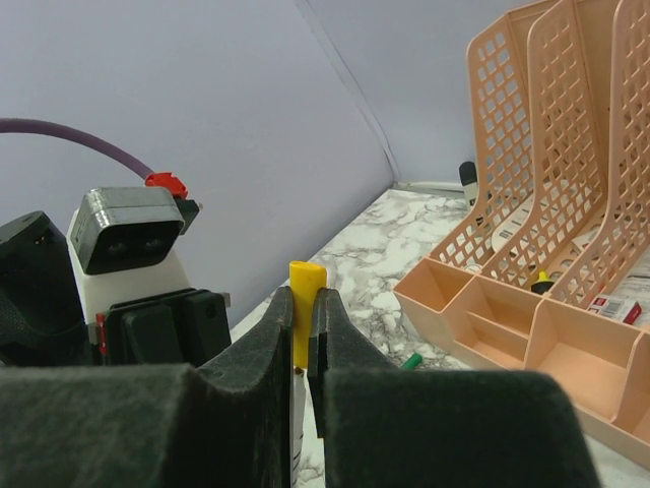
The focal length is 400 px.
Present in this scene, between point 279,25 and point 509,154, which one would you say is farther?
point 279,25

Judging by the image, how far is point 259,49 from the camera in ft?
2.405

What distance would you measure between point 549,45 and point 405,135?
40.2 cm

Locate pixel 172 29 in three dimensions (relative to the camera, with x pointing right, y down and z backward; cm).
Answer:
(-25.7, -35.9, -65.8)

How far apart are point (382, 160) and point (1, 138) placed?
689 millimetres

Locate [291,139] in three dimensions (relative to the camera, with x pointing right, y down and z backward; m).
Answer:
(-0.070, -0.211, -0.798)

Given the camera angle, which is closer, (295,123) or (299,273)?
(299,273)

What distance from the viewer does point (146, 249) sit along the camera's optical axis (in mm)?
203

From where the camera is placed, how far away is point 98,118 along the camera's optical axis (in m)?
0.631

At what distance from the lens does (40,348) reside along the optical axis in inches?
9.47

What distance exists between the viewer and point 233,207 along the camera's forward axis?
76.8cm

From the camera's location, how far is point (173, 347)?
0.198 metres

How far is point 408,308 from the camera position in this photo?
481mm

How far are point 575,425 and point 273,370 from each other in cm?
5.4

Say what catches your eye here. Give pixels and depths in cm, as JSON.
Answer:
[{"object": "green cap", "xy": [411, 360], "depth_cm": 49.0}]

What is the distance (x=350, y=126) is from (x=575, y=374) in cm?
64.4

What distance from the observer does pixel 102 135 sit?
2.091 ft

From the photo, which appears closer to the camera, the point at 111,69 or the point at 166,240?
the point at 166,240
